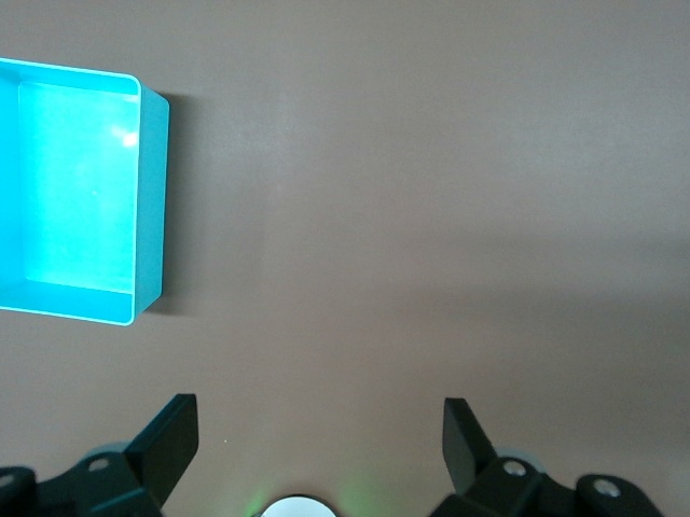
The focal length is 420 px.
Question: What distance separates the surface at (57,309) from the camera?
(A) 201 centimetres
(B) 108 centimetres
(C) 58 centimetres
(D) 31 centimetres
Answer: C

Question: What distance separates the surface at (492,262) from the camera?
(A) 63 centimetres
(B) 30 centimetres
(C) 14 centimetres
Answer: A

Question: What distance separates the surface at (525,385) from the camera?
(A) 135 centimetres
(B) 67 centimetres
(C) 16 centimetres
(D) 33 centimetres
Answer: B

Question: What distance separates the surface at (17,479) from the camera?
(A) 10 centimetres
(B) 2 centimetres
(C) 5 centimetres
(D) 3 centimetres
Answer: A

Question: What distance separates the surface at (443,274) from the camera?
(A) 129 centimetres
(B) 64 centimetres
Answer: B

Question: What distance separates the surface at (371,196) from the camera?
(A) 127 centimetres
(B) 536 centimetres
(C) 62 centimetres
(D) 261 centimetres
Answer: C

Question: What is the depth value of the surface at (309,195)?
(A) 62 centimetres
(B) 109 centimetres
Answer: A

